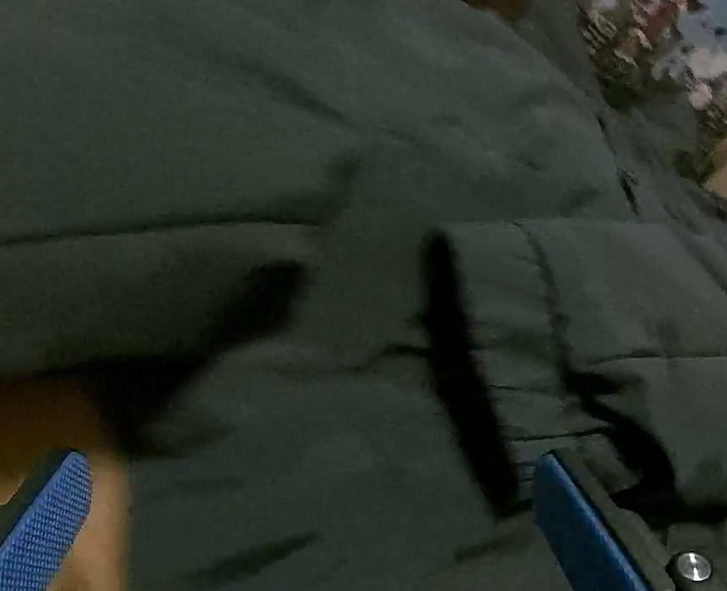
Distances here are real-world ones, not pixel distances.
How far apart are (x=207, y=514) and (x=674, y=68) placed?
0.964 m

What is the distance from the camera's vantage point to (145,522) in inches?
6.63

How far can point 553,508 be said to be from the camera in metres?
0.101

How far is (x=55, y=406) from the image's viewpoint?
7.00 inches

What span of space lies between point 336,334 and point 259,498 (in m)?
0.073

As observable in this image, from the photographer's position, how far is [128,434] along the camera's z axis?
0.187m

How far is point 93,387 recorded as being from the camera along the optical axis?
186mm

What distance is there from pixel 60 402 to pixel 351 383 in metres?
0.120

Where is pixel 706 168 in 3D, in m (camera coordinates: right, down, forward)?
(0.793, -0.286, 0.986)

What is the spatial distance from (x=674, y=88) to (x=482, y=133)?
30.47 inches

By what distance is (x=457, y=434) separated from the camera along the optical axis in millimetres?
225

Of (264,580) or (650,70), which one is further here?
(650,70)

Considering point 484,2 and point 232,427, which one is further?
point 484,2

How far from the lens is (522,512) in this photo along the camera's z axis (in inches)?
8.82

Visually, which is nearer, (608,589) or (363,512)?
(608,589)

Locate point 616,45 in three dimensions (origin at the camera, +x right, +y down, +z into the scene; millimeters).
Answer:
(429, -410, 725)

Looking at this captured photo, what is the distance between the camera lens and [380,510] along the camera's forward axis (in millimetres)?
199
